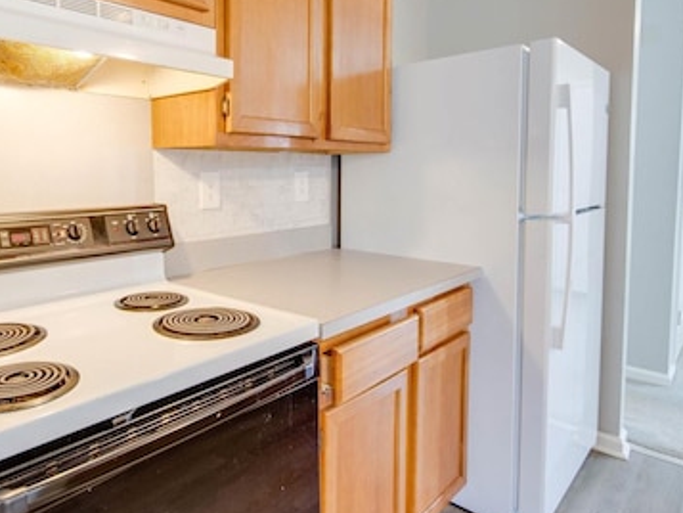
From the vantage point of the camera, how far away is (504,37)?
2.67 metres

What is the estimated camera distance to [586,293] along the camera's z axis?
2.26 m

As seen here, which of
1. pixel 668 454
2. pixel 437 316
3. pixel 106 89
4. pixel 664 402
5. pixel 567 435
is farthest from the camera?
pixel 664 402

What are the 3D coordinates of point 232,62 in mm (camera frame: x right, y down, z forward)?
(-286, -509, 1273)

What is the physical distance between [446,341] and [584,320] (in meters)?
0.76

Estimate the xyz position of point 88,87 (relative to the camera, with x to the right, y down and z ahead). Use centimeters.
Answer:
(-69, -46, 126)

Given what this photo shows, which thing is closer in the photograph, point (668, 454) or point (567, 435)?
point (567, 435)

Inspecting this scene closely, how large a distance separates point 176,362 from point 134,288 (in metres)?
0.58

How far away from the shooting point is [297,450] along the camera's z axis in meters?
1.15

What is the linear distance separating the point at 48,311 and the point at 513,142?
1.49m

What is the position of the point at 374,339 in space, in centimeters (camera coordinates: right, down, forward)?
(7, 20, 139)

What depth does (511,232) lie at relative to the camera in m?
1.85

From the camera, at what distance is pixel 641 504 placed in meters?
2.35

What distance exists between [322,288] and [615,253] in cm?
160

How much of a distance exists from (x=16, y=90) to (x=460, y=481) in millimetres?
1894

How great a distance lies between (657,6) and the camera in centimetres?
313

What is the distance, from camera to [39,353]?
2.96 feet

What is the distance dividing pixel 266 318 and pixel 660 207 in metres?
2.87

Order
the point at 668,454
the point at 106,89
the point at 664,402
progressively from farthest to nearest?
1. the point at 664,402
2. the point at 668,454
3. the point at 106,89

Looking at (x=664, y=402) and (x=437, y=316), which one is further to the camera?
(x=664, y=402)

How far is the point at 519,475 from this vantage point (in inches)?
80.4

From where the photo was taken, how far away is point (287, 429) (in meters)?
1.12

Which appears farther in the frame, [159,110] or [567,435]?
[567,435]
